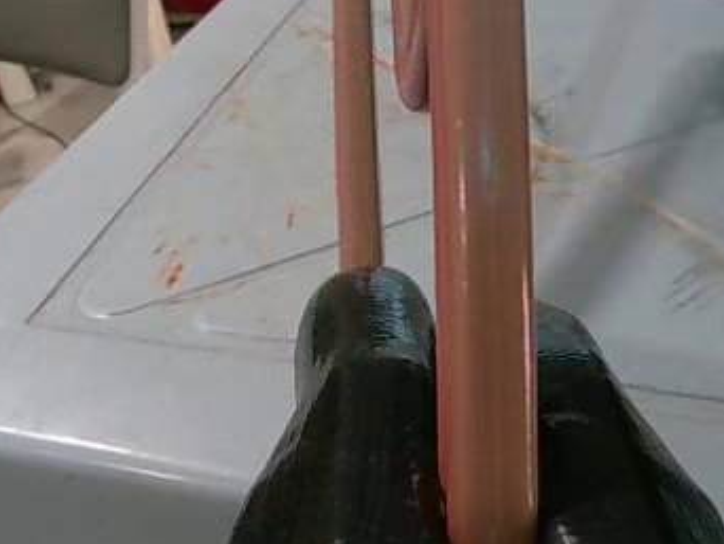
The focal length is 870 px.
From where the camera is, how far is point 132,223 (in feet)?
0.71

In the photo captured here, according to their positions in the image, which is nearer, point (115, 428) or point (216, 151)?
point (115, 428)

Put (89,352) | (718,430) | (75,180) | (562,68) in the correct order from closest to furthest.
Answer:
(718,430) < (89,352) < (75,180) < (562,68)

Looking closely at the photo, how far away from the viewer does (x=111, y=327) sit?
0.19m

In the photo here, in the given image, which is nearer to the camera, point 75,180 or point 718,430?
point 718,430

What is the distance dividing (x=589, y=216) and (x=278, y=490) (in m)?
0.16

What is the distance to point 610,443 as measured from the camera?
6.4 centimetres

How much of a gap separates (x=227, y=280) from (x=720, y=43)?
7.74 inches

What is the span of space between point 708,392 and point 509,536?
0.12 metres

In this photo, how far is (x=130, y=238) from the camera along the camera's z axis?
21.3 cm

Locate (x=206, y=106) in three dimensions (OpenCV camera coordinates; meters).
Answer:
(-0.048, -0.051, 0.269)

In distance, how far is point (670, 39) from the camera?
0.29 m

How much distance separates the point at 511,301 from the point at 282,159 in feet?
0.60

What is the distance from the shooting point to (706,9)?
12.32 inches

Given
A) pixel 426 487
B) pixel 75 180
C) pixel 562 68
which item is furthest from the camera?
pixel 562 68

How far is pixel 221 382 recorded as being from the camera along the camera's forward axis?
0.17m

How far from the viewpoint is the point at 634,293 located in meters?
0.18

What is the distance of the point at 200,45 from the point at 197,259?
0.431 feet

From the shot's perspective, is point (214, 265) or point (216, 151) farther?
point (216, 151)

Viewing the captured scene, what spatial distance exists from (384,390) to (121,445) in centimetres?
10.4

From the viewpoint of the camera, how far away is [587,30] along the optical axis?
0.30 meters

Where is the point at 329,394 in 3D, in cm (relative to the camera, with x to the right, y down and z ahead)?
(-0.3, 1.0, 7.0)

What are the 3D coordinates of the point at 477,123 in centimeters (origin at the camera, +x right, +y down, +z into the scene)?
(0.9, -1.1, 6.5)
